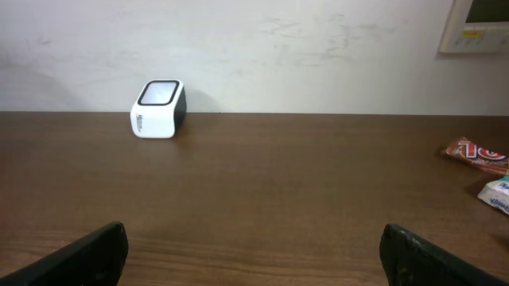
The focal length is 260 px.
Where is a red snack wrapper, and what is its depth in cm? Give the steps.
Pixel: (491, 162)
Opposite edges: (474, 165), (482, 148)
Apparent size = √((482 - 474)² + (165 - 148)²) = 19 px
True size ≈ 2.9 cm
Distance = focal length · true size / apparent size = 260 · 2.9 / 19 = 39.7 cm
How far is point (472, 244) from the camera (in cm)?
28.7
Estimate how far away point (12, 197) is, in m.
0.380
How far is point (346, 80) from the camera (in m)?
0.582
